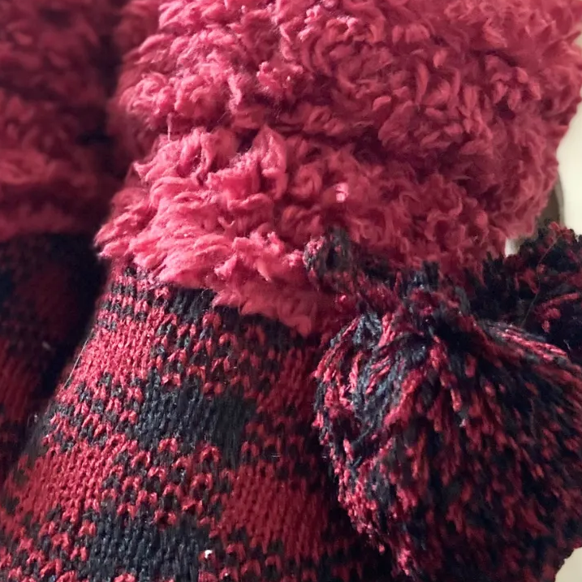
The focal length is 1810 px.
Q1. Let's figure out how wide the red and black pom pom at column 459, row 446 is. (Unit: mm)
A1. roughly 57 mm

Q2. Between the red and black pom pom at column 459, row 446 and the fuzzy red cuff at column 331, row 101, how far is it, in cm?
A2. Just about 9.3 cm.

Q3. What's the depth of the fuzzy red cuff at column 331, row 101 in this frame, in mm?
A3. Roughly 423 mm.

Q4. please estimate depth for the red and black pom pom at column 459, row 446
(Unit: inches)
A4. Somewhere near 14.9 in.

